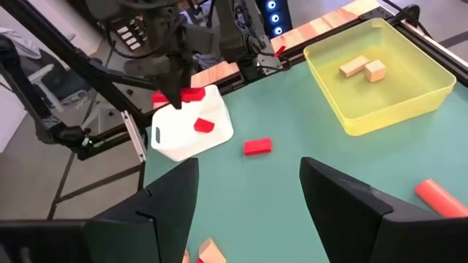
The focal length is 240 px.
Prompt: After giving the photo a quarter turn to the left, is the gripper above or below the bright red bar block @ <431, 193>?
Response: Below.

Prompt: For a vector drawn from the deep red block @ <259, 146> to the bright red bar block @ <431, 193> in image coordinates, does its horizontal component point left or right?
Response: Right.

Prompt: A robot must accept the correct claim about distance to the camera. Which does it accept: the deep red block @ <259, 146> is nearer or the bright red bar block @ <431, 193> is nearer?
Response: The bright red bar block is nearer.

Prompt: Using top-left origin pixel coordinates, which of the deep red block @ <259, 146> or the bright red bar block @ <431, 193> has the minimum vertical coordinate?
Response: The deep red block.

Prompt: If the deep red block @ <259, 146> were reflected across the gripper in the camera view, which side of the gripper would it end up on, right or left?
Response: Left.

